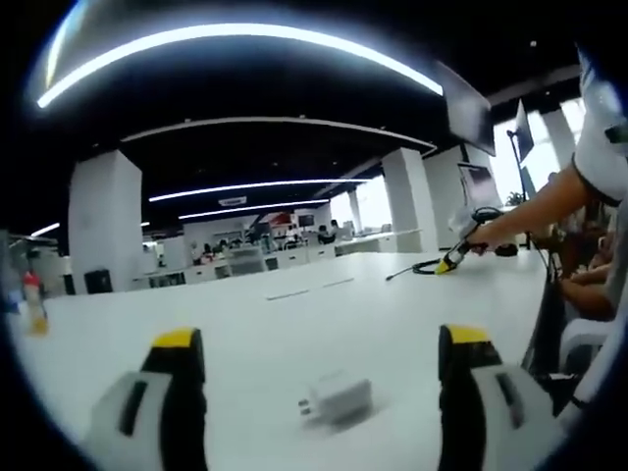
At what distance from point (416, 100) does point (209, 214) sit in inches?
239.82

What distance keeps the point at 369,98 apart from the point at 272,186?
3928mm

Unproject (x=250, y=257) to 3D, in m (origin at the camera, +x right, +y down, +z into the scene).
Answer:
(-0.738, 0.249, 2.178)

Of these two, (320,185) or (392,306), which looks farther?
(320,185)

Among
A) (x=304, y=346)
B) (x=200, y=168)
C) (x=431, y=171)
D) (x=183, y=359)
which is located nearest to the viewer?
(x=183, y=359)

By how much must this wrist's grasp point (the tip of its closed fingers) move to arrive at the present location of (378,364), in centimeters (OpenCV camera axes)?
(7.5, 10.6, 8.1)

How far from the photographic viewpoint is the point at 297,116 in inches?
106.80

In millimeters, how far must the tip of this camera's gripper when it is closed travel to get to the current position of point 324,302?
379

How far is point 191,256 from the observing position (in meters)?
2.417

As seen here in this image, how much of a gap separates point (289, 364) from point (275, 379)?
35mm

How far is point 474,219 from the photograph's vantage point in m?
0.407

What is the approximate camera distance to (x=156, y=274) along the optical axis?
1.890 metres

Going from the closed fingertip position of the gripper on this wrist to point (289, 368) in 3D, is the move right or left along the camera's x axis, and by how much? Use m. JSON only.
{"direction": "left", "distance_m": 0.034}

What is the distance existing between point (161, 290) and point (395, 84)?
140.14 inches

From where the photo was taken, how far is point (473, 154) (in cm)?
360.0

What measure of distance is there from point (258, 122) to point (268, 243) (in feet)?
13.131

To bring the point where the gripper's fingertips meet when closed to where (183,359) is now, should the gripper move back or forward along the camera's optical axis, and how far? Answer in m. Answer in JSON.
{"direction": "back", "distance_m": 0.053}

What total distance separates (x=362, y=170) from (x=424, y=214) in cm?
237.5

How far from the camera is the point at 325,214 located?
632.5 centimetres

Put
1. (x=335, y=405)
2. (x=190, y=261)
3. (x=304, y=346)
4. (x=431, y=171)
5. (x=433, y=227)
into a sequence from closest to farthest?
1. (x=335, y=405)
2. (x=304, y=346)
3. (x=190, y=261)
4. (x=433, y=227)
5. (x=431, y=171)

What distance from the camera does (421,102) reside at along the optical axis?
2.743m

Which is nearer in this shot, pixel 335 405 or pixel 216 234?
pixel 335 405

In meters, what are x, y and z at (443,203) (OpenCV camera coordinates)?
(3.329, -0.833, 4.729)

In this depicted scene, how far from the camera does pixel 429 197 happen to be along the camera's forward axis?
4.405 metres

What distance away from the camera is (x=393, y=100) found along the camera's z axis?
2.729 m

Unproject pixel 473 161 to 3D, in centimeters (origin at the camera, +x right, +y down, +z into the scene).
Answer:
(370.1, -174.8, 364.6)

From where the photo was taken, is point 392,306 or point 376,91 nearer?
point 392,306
